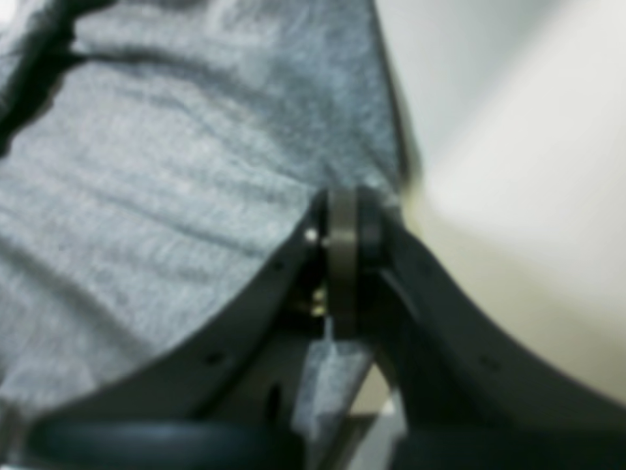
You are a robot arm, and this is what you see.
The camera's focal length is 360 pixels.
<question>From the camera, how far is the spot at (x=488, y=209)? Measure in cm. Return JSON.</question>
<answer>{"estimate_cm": 9.2}</answer>
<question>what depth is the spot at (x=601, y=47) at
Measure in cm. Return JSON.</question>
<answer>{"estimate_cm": 7.9}</answer>
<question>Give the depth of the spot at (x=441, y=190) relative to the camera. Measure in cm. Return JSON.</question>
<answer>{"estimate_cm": 9.7}</answer>
